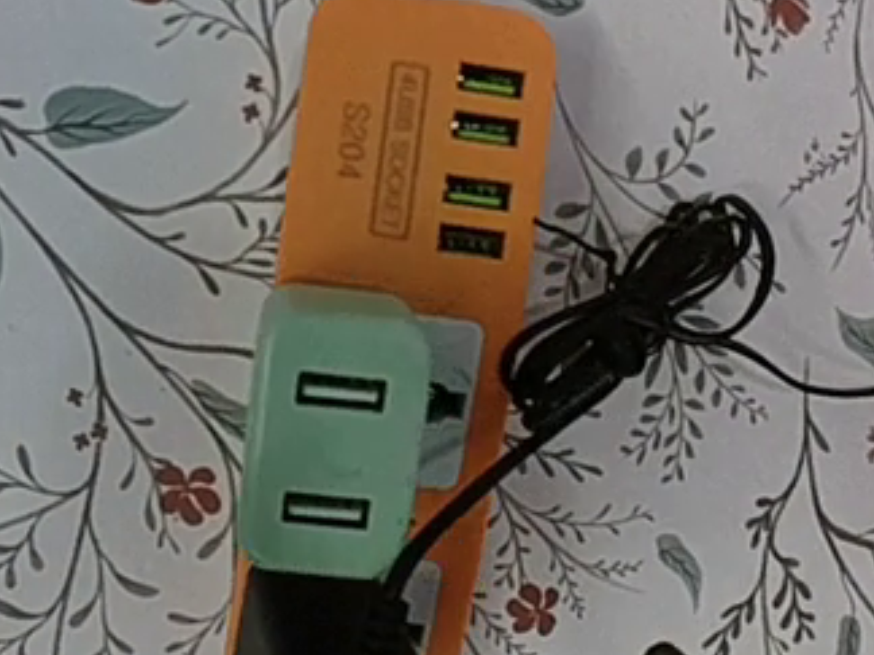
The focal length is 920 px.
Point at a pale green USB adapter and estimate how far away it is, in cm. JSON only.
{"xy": [341, 357], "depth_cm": 12.9}
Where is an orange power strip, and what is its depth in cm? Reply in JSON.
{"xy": [424, 90], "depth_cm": 17.3}
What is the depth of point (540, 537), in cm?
20.7
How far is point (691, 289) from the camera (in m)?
0.19
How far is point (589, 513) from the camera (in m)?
0.21
